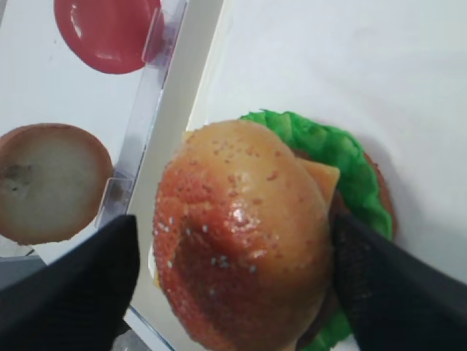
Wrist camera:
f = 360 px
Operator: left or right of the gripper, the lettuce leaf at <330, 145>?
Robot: The answer is right.
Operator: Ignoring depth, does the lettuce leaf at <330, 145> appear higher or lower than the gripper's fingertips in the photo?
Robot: In the photo, the lettuce leaf at <330, 145> appears higher than the gripper's fingertips.
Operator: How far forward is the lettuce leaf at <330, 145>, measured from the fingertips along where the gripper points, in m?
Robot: Still 0.060 meters.
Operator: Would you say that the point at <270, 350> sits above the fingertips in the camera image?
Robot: No.
